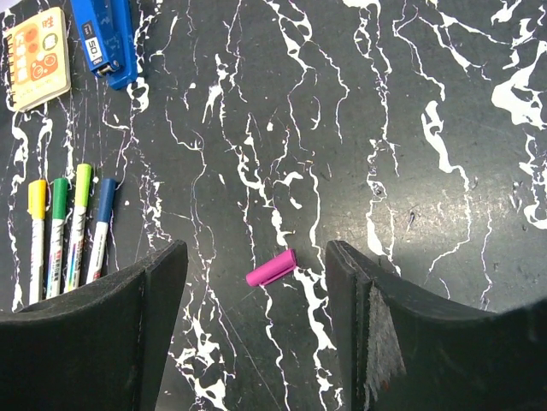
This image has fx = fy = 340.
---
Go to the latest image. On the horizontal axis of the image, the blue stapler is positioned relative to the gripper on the left.
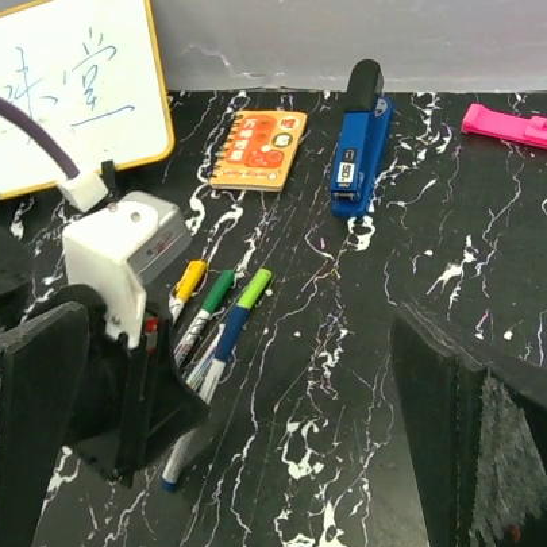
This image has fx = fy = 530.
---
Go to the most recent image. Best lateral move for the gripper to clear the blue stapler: left.
